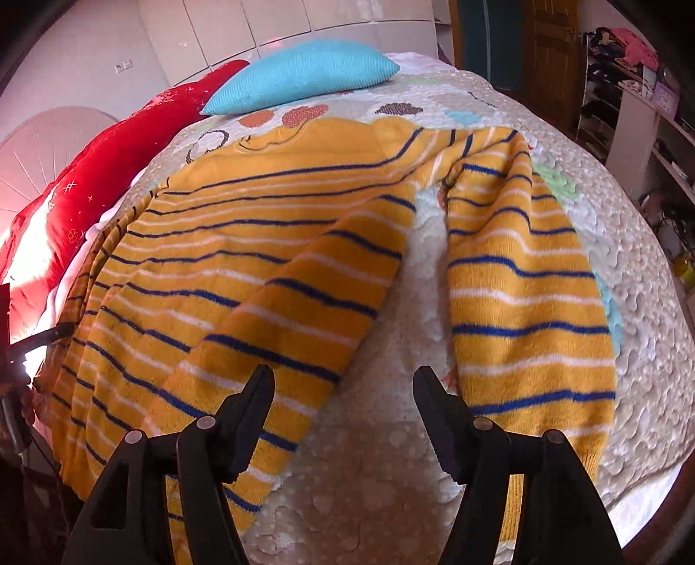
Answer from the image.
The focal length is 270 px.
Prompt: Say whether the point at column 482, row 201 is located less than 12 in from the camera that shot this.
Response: Yes

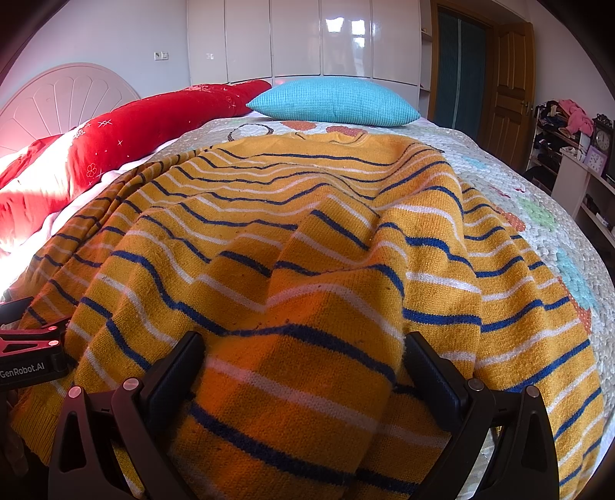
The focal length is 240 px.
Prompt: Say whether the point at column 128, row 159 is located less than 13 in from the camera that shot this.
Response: No

